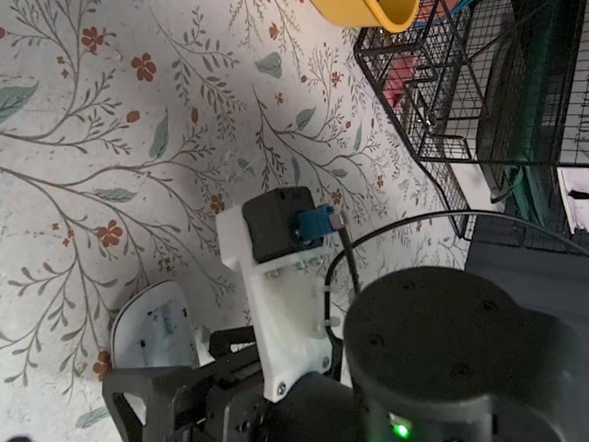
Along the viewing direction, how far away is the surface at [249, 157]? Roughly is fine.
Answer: Estimated at 37 cm.
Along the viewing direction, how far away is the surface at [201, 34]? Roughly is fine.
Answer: Estimated at 31 cm.
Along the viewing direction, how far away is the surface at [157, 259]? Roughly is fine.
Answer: Estimated at 30 cm.
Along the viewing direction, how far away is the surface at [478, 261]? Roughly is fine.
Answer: Estimated at 87 cm.
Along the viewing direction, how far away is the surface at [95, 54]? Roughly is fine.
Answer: Estimated at 25 cm.
